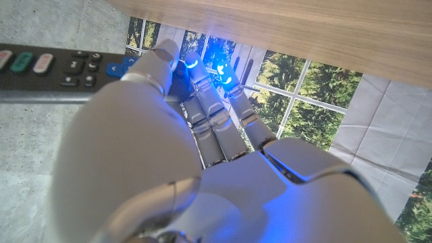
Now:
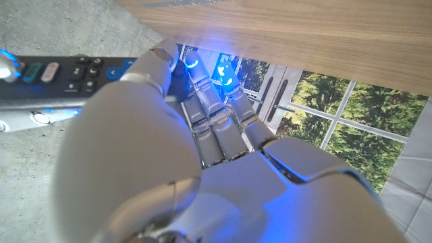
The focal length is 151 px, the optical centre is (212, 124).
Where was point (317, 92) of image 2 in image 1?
[279, 71]
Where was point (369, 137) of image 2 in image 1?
[319, 110]
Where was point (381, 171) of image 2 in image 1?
[327, 139]
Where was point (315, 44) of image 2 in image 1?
[275, 25]
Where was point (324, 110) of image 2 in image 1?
[284, 88]
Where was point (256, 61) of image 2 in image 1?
[222, 39]
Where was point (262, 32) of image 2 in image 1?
[226, 10]
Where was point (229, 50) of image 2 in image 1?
[194, 27]
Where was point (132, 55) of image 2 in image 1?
[80, 30]
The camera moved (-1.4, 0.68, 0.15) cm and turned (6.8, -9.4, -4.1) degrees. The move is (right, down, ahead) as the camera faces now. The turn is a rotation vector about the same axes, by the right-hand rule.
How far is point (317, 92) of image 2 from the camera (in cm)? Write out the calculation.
Match in image 1: (279, 71)
Lens distortion: small
Without the rotation = (279, 71) rotated by (-6.8, 9.4, 4.1) degrees = (312, 93)
Disparity in x = 312 - 317 = -5 px, too small to triangulate
Estimated depth: about 39.6 cm
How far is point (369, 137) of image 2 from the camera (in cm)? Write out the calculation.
Match in image 1: (319, 110)
Lens distortion: small
Without the rotation = (319, 110) rotated by (-6.8, 9.4, 4.1) degrees = (362, 137)
Disparity in x = 362 - 369 = -7 px, too small to triangulate
Estimated depth: about 32.8 cm
